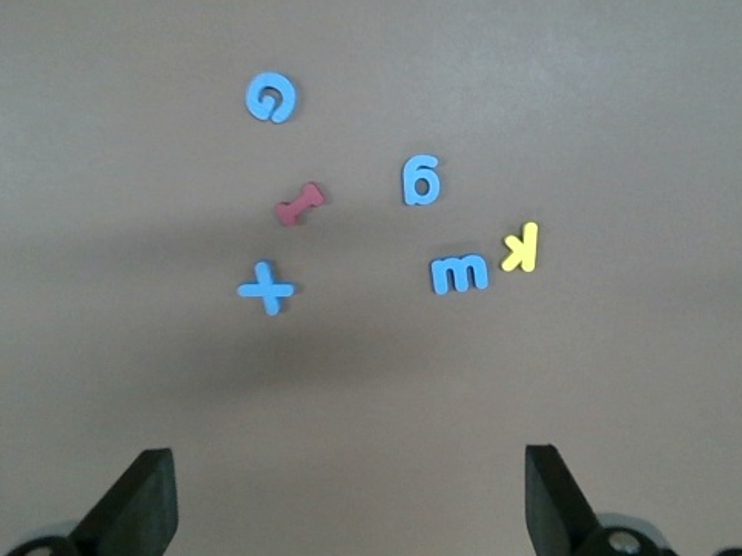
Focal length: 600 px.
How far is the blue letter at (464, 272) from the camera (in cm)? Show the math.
True size ~ 3.7 cm
Edges: (432, 277), (487, 269)
Apparent size = sqrt((487 - 432)**2 + (277 - 269)**2) = 56 px
Depth = focal length * true size / apparent size = 600 * 3.7 / 56 = 39.6 cm
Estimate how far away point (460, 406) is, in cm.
42.5
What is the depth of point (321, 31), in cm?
38.6
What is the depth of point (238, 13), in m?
0.385
